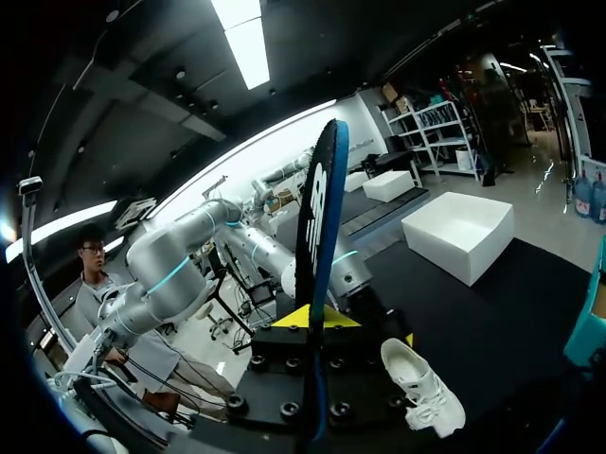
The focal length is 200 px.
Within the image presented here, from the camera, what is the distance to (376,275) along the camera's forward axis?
2.550 ft

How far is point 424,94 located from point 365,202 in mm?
2704

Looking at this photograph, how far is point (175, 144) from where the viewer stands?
3.412 metres

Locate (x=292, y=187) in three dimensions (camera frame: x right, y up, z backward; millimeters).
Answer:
(-576, 1030, -4437)

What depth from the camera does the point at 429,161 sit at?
4.102 m

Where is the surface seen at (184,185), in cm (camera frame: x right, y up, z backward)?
(-335.5, 118.5, -410.1)

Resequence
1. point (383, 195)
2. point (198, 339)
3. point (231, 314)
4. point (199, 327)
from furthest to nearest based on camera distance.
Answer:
point (199, 327) > point (198, 339) > point (231, 314) > point (383, 195)

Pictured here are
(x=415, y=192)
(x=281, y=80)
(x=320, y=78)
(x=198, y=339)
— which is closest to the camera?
(x=415, y=192)

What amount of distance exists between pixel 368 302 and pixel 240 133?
4872 millimetres

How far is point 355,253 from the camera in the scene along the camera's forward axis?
45.4 cm

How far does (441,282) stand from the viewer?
556mm

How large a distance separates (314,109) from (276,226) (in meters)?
2.941

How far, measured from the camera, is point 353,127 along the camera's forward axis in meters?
4.367

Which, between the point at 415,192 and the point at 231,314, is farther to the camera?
the point at 231,314

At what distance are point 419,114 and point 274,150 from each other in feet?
10.871

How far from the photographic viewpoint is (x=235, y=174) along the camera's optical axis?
4.340m

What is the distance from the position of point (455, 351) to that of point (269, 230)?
14.257 feet

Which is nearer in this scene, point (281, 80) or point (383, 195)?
point (383, 195)

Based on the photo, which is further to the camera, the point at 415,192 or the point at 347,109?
the point at 347,109

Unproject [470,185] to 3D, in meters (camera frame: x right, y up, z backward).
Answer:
(2.497, 0.770, -2.486)

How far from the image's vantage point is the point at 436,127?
274.4cm

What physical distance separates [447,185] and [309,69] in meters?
3.805

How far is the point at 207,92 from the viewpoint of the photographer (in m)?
2.379
